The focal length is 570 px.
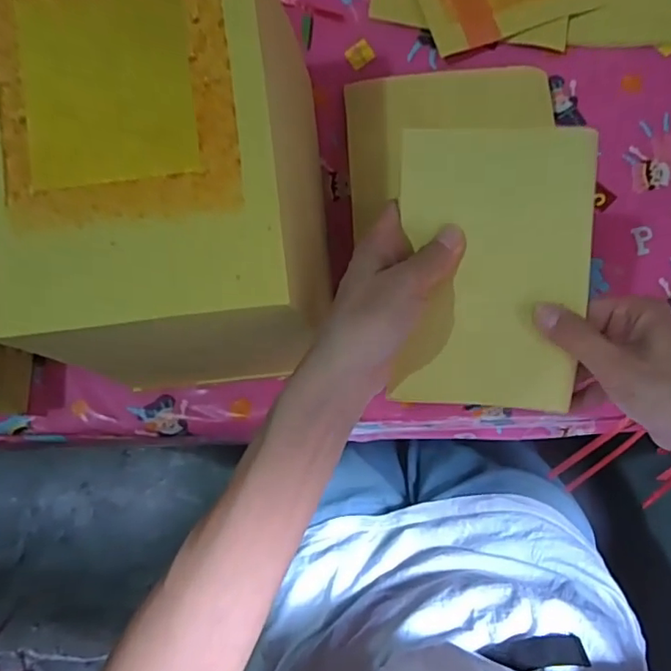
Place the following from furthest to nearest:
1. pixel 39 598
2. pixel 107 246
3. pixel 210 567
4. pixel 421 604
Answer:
pixel 39 598 → pixel 421 604 → pixel 107 246 → pixel 210 567

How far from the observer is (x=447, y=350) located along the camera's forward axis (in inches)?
13.33

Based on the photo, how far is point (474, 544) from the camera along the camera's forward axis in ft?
1.74

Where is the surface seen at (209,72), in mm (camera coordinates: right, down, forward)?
(-62, -136, 346)

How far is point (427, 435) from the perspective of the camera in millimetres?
481

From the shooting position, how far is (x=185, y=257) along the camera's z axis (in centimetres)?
32.4

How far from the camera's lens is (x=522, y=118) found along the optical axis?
44.3 centimetres

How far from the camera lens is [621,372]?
0.944 feet

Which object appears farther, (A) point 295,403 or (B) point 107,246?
(B) point 107,246

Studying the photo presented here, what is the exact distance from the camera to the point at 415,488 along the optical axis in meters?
0.64

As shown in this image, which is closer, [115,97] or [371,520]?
[115,97]

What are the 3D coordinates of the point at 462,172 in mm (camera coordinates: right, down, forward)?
(77, -93, 341)

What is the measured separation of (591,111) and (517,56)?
0.07 m

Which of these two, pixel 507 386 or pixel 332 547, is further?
pixel 332 547

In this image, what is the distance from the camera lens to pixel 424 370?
0.34m

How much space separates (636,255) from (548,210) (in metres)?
0.15

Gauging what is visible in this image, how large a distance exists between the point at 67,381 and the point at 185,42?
0.851 feet

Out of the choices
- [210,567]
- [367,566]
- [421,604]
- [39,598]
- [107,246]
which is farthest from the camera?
[39,598]

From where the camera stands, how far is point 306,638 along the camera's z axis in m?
0.48

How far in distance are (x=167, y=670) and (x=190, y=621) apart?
2.5 cm

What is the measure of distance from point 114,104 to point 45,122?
38mm

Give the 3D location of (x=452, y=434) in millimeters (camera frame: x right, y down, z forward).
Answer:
(102, 86, 472)

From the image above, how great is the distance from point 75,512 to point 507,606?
1045 millimetres
